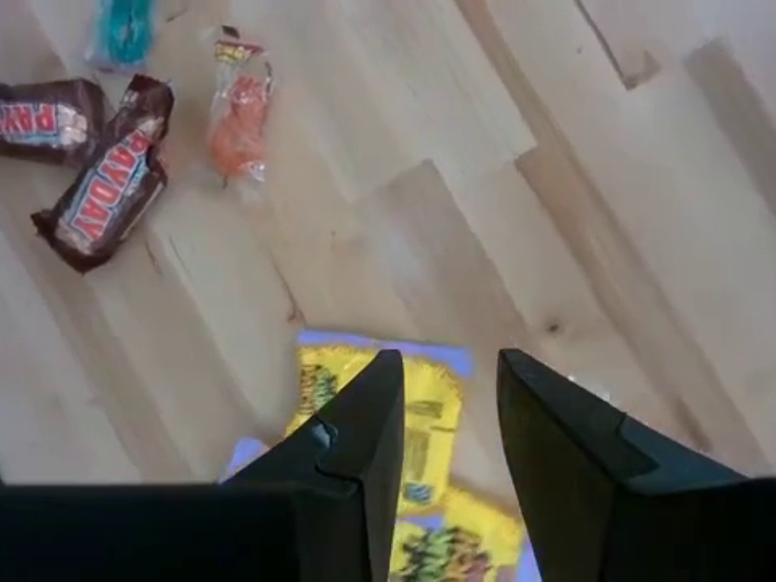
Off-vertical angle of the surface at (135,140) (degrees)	77
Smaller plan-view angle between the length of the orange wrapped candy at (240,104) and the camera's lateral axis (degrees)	87
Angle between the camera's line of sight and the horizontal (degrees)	80
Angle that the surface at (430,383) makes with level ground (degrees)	14
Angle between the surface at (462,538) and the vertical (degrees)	85
